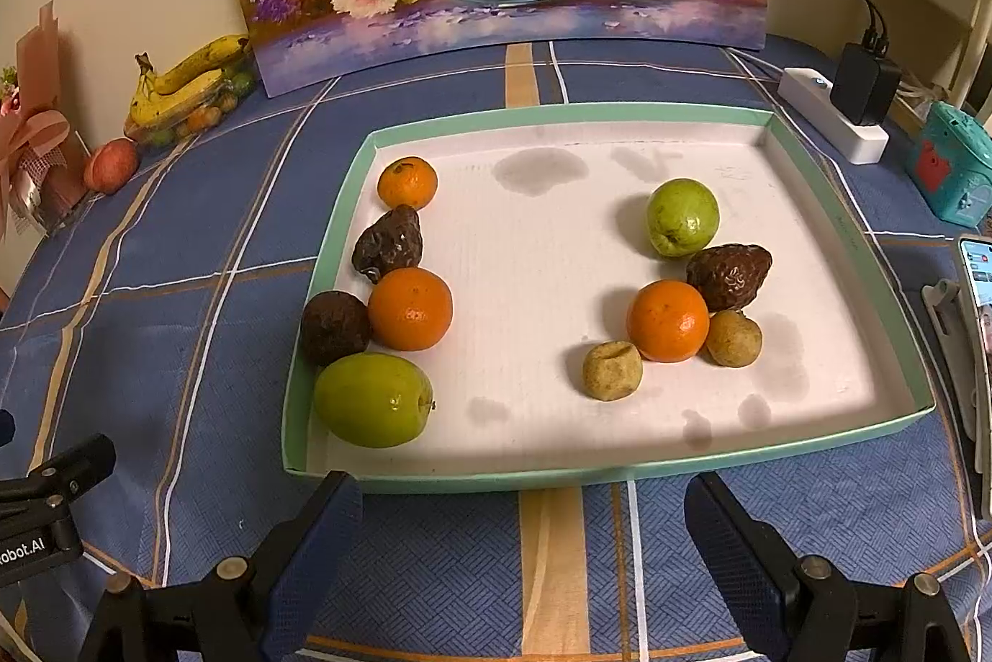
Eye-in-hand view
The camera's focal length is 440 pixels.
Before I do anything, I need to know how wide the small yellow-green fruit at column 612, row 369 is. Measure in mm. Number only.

24

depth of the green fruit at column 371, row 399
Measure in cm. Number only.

15.9

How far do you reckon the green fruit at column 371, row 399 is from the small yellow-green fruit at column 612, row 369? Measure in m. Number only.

0.093

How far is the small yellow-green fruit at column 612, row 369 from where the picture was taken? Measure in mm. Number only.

169

